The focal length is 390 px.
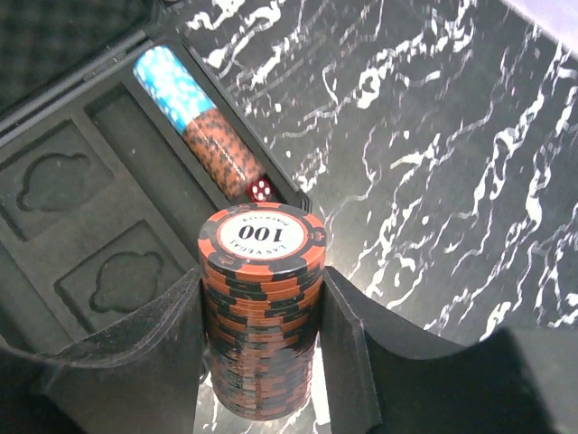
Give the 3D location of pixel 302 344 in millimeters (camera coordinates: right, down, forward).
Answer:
(4, 41, 126)

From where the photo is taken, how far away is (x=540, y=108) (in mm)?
440

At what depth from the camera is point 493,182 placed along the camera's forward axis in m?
0.424

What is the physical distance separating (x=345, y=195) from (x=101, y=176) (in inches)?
9.03

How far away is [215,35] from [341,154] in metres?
0.177

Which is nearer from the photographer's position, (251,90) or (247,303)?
(247,303)

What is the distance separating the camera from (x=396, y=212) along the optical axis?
0.406 m

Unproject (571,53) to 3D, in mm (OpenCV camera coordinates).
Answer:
(315, -182, 451)

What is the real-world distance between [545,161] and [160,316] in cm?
46.8

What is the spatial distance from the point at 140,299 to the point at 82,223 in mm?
80

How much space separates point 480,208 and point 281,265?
37.2 cm

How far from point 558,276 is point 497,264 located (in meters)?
0.070

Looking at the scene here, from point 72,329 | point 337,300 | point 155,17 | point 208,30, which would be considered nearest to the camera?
point 337,300

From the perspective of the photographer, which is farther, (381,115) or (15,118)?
(381,115)

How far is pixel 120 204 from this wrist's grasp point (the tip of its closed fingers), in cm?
21.4

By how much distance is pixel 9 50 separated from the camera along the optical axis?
0.300 meters

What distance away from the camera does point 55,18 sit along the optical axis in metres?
0.307

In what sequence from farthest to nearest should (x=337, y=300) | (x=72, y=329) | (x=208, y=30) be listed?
(x=208, y=30) > (x=72, y=329) > (x=337, y=300)

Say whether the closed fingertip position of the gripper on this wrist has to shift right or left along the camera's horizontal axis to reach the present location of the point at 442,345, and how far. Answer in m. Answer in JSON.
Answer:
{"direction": "right", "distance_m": 0.038}

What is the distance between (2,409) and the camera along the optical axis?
0.119 feet

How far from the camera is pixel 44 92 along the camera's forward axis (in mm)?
318

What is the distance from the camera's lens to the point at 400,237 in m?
0.404

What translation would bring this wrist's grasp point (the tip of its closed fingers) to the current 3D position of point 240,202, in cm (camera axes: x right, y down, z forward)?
(-3.3, -3.3, 19.2)

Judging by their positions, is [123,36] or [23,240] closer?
[23,240]

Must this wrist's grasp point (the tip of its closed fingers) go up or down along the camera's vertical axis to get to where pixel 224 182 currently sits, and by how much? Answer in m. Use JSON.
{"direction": "up", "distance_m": 0.049}

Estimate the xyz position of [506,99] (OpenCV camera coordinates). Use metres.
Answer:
(0.235, -0.127, 0.435)

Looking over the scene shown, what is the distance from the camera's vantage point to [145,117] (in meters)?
0.348
